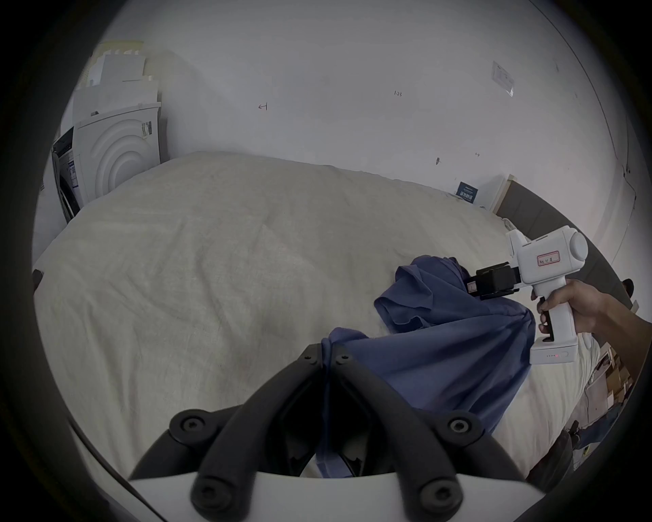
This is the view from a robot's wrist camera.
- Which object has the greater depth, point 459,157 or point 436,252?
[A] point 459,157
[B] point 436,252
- A
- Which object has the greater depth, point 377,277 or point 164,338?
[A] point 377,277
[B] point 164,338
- A
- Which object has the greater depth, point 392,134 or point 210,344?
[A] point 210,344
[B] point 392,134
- B
